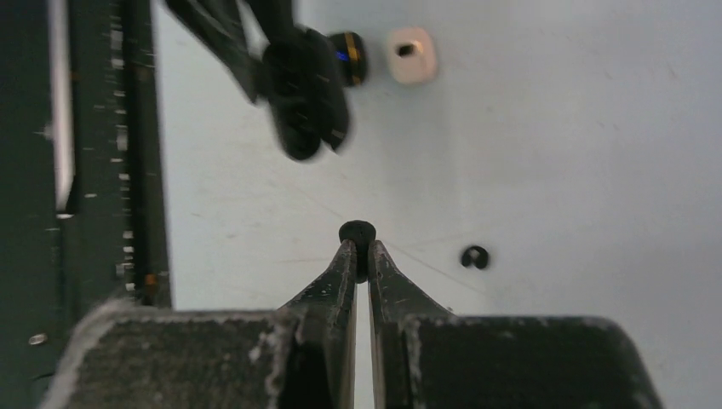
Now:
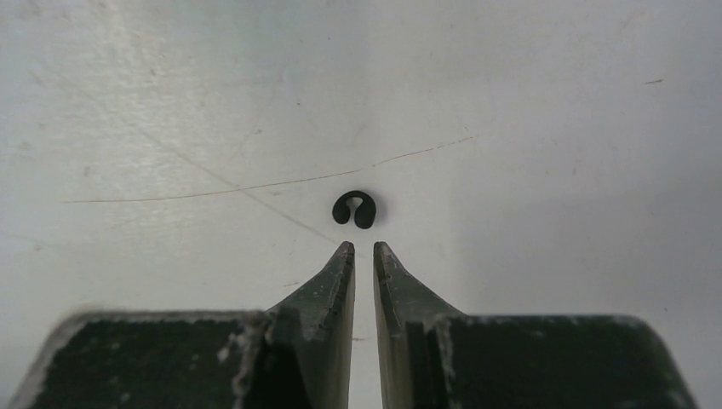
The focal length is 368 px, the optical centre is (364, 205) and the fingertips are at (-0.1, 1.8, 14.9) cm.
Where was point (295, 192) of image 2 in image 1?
[433, 248]
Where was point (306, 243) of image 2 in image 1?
[441, 284]
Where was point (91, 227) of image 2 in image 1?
[293, 280]
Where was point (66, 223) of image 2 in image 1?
[276, 277]
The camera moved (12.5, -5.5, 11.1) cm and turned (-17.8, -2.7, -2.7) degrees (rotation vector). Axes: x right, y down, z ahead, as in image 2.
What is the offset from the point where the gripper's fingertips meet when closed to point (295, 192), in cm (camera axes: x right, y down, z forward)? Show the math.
Same point in image 1: (433, 248)
Lens distortion: small
Corrected for the turn = (433, 248) rotated by (17.8, 2.7, 2.7) degrees = (453, 136)
Shift in x = 453 - 295 = 158 px
Pixels from centre = 453 - 364 = 89 px
Depth = (focal length × move right - pixels from centre × move ahead) / shift = (368 × 12.5 - 89 × 11.1) / 158 = (4600 - 987.9) / 158 = 3612.1 / 158 = 22.9 cm
Right of the camera = (x - centre x) × depth / focal length = (295 - 364) × 22.9 / 368 = -4.3 cm
Down from the camera = (y - centre y) × depth / focal length = (192 - 205) × 22.9 / 368 = -0.8 cm
Offset = (right, down, depth) - fingertips = (-4.3, -0.8, 22.9) - (-0.1, 1.8, 14.9) = (-4.2, -2.6, 8.0) cm
Between the fingers? no
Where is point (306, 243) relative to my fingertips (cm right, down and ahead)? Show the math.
Same point in image 1: (441, 284)
Lens distortion: small
Corrected for the turn = (441, 284) rotated by (17.8, 2.7, 2.7) degrees = (457, 173)
Shift in x = 457 - 306 = 151 px
Pixels from centre = 457 - 364 = 93 px
Depth = (focal length × move right - pixels from centre × move ahead) / shift = (368 × 12.5 - 93 × 11.1) / 151 = (4600 - 1032.3) / 151 = 3567.7 / 151 = 23.6 cm
Right of the camera = (x - centre x) × depth / focal length = (306 - 364) × 23.6 / 368 = -3.7 cm
Down from the camera = (y - centre y) × depth / focal length = (243 - 205) × 23.6 / 368 = 2.4 cm
Offset = (right, down, depth) - fingertips = (-3.7, 2.4, 23.6) - (-0.1, 1.8, 14.9) = (-3.6, 0.6, 8.7) cm
Between the fingers? no
